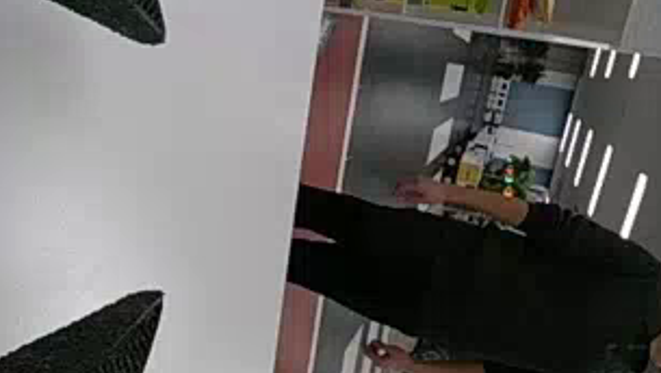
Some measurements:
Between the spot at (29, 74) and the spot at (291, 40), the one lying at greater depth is the spot at (291, 40).
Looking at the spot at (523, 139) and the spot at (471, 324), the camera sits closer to the spot at (471, 324).
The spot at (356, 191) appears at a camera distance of 350.3 centimeters.
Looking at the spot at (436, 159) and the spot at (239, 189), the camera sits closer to the spot at (239, 189).
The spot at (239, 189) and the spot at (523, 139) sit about 764.3 centimeters from each other.
